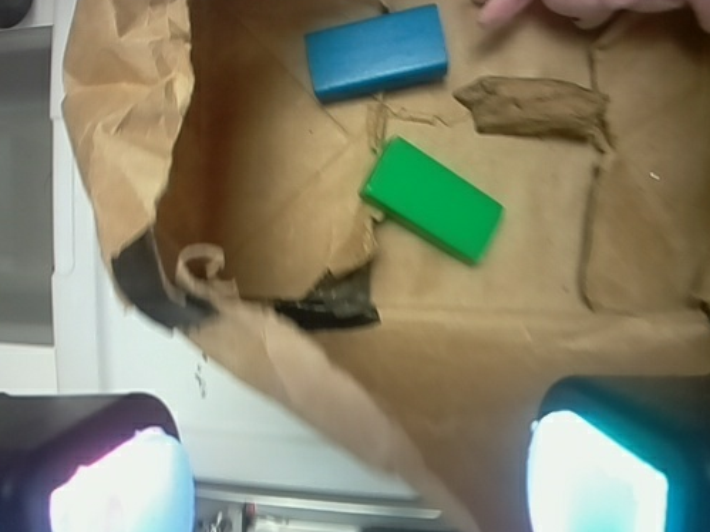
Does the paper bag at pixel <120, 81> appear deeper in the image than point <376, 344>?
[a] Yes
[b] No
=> b
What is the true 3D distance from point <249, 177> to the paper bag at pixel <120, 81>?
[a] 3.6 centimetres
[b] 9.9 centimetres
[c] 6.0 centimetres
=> b
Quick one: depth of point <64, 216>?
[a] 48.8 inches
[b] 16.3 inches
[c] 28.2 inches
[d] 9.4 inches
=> d
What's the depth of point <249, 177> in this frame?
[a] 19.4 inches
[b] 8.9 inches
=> b
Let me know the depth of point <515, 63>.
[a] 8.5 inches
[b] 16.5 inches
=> a
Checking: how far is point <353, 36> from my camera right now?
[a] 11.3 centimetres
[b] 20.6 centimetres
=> b
